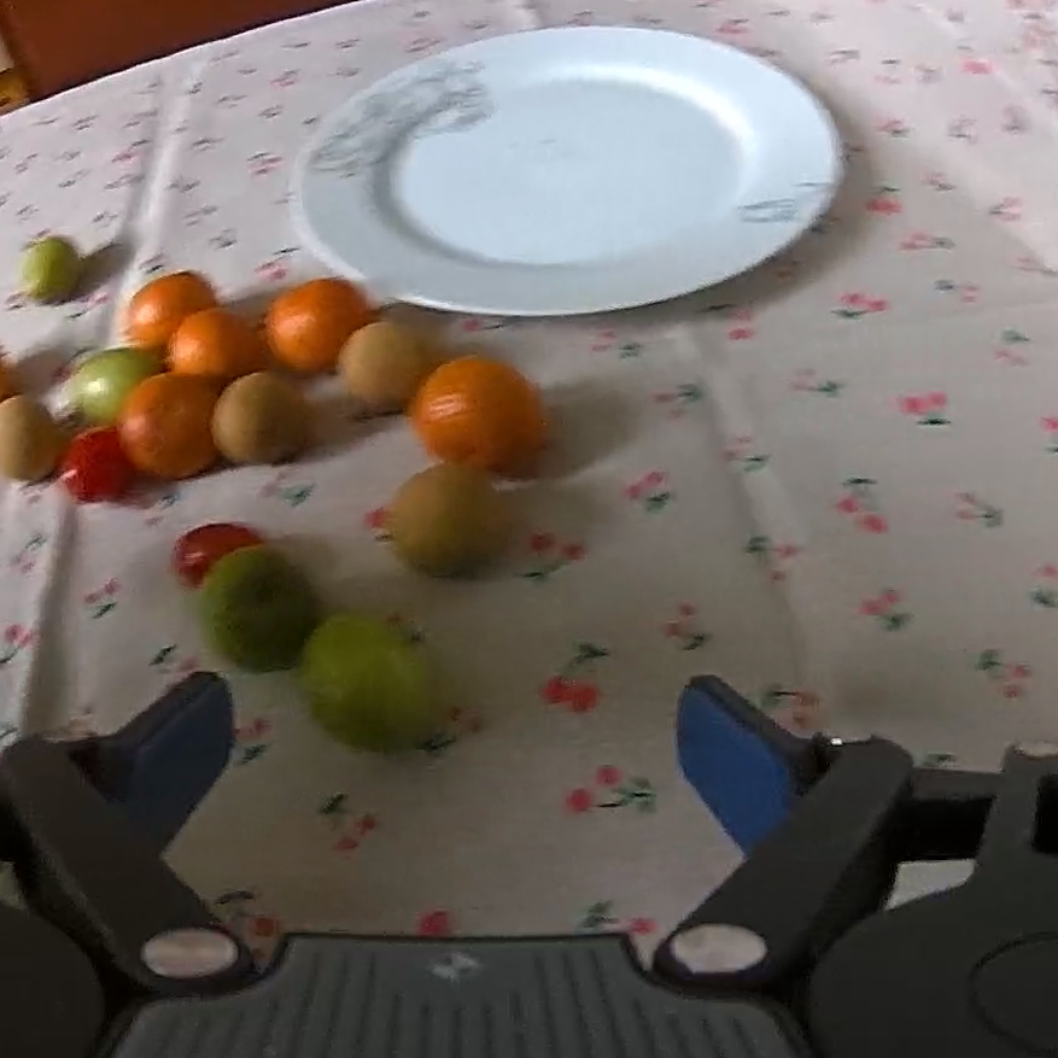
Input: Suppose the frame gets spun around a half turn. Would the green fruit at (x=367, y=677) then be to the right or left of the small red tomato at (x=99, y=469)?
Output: left
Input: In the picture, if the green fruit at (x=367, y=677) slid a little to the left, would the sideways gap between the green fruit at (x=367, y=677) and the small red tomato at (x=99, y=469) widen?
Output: no
